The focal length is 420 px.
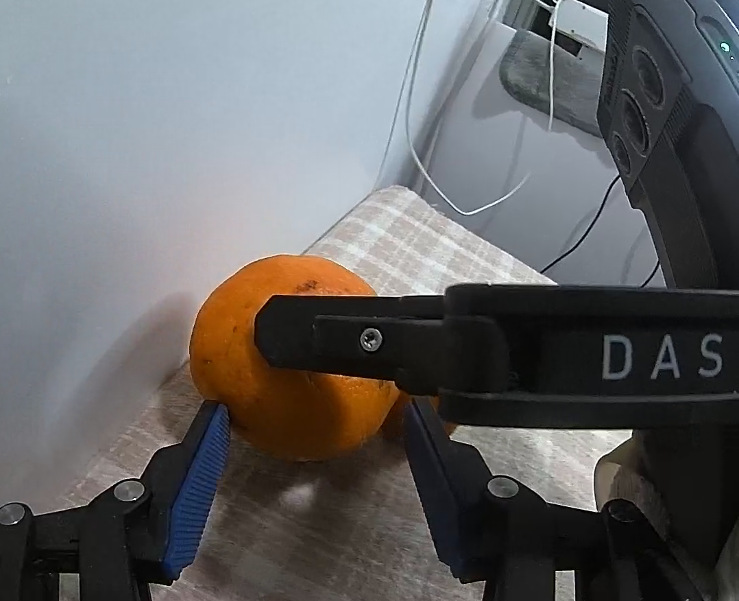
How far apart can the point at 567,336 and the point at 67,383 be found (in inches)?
4.86

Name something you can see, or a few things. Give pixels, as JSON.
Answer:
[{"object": "smaller orange", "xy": [396, 420]}]

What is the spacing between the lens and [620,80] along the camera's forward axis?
9.4cm

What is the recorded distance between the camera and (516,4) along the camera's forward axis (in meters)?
0.43

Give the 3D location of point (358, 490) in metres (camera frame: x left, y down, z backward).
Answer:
(0.003, 0.075, -0.154)

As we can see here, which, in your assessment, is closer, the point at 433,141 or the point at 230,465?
the point at 230,465

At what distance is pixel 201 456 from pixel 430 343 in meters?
0.06

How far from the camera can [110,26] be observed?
0.06 metres

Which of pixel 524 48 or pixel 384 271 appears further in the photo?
pixel 524 48

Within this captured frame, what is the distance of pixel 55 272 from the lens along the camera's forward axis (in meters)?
0.08

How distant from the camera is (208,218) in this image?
133mm

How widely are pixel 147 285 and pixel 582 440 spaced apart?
0.792 feet

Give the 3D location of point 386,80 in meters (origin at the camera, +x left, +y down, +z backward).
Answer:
(-0.013, -0.134, -0.233)

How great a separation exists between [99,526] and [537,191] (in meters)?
0.54

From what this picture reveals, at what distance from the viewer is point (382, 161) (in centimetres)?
33.5

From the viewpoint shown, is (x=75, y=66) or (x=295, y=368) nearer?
(x=75, y=66)

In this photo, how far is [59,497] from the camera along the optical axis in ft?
0.35

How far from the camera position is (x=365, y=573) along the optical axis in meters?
0.13
